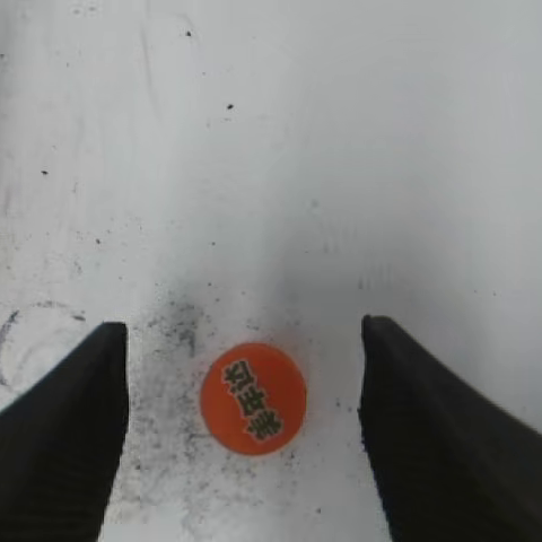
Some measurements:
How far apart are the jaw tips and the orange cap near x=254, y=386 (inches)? About 1 in
